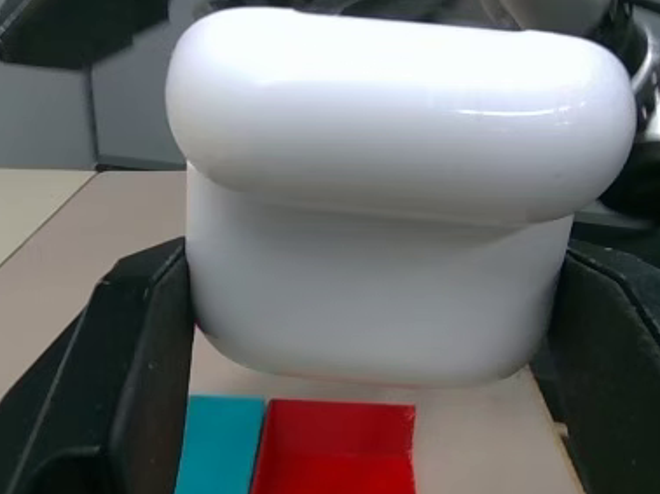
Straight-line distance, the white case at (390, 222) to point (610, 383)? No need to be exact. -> about 0.03 m
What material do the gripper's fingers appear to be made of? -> Black plastic or rubber
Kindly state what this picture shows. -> The picture shows a robotic gripper holding a shiny, rounded white object above a light-coloured work surface.
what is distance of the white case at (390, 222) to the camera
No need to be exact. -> about 0.09 m
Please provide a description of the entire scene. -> A glossy white object with rounded edges is held between two dark gripper fingers in the foreground. Below it, a teal item and a red tray-like item rest side by side on a pale, flat surface. Grey panels and dark equipment are visible in the background.
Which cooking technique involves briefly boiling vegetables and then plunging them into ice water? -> Blanching
